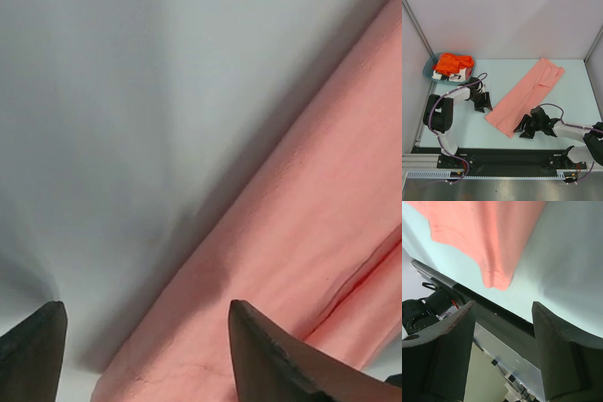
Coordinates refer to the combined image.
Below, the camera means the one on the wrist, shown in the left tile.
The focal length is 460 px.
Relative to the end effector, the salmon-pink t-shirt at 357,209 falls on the right.
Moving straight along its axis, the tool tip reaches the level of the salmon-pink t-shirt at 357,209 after 53 millimeters.
